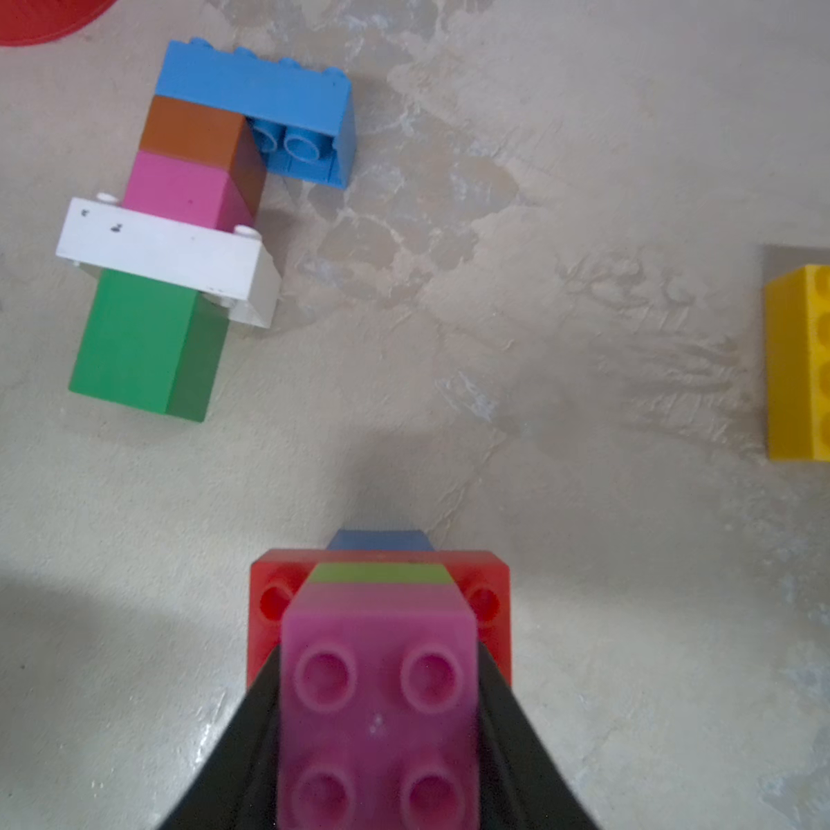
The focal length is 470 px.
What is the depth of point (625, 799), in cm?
16.6
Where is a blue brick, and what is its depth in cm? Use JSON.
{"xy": [288, 96], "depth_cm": 15.7}
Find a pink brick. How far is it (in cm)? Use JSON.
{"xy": [380, 661], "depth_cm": 6.9}
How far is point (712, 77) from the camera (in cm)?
19.4
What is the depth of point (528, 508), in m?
0.175
